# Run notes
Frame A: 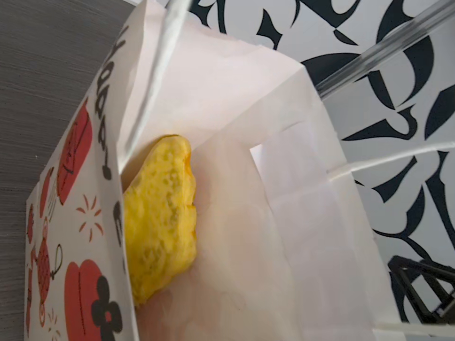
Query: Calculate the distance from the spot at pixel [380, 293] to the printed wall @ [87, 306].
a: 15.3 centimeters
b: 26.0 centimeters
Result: a
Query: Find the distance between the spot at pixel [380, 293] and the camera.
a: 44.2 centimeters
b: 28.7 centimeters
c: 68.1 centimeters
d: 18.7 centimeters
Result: d
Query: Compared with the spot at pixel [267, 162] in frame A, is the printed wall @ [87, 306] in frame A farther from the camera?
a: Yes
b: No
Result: b
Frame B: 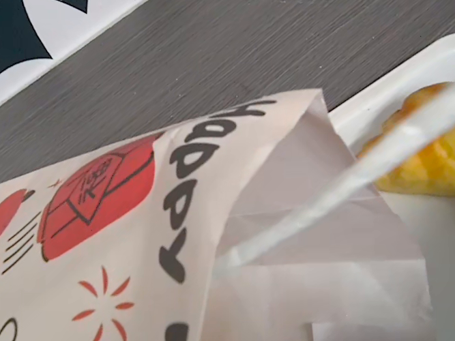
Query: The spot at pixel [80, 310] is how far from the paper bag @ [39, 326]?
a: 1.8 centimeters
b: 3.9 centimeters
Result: a
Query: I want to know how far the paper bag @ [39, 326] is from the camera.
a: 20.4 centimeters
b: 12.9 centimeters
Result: b
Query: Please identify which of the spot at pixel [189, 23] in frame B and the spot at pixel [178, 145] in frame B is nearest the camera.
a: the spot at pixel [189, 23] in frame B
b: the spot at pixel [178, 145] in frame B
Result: b
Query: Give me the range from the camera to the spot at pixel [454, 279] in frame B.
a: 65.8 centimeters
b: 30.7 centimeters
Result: b
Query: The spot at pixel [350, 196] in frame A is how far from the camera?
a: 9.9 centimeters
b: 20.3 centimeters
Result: b
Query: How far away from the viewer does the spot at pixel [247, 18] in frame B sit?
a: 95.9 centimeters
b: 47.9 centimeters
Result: b
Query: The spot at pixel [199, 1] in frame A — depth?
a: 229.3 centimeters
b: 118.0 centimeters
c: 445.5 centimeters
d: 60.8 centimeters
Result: d
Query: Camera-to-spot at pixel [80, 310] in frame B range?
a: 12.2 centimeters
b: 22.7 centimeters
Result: a
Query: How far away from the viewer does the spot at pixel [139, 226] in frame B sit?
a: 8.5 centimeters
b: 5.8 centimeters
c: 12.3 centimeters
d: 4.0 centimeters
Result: c
